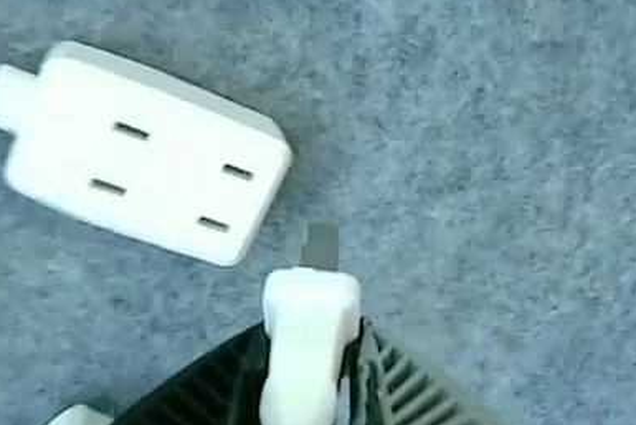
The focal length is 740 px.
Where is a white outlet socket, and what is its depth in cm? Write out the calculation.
Position in the image: (147, 157)
Opposite edges: (98, 225), (159, 71)
Size in the image = √((159 − 98)² + (225 − 71)²) = 166 px
Actual size ≈ 3.2 cm
Depth = focal length × actual size / size in the image = 740 × 3.2 / 166 = 14.3 cm
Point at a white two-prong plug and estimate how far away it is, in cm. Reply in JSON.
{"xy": [296, 397], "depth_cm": 11.7}
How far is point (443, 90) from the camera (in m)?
0.170
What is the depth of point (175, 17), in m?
0.152
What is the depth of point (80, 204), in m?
0.143
